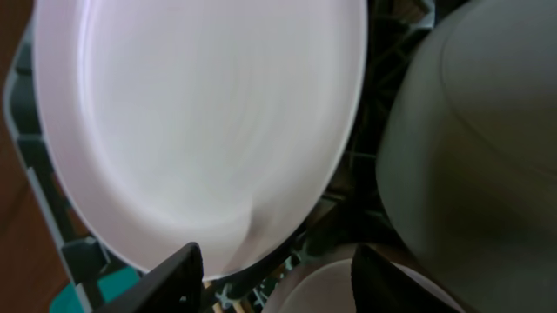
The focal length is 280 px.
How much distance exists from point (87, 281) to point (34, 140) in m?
0.12

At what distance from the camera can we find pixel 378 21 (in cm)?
14.8

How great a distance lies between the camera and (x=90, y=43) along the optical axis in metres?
0.17

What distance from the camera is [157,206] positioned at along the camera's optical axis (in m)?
0.16

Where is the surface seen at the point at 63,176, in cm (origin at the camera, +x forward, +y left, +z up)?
(16.0, 12.1, -1.2)

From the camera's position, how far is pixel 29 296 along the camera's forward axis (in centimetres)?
47.3

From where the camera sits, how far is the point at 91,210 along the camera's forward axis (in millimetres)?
156

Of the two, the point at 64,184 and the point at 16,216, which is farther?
the point at 16,216

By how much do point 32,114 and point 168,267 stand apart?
0.786ft

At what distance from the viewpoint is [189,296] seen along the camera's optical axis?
83mm

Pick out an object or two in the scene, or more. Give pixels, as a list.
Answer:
- greyish bowl (471, 130)

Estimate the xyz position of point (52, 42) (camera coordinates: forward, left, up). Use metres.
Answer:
(0.159, 0.127, 0.065)

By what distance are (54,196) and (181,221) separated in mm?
133

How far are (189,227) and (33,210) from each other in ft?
1.48

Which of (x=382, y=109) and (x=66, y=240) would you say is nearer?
(x=382, y=109)

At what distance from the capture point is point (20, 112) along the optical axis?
224mm

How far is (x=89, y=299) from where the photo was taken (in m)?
0.19

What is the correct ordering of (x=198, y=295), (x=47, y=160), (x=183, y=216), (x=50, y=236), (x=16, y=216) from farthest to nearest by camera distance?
(x=16, y=216) > (x=50, y=236) > (x=47, y=160) > (x=183, y=216) > (x=198, y=295)
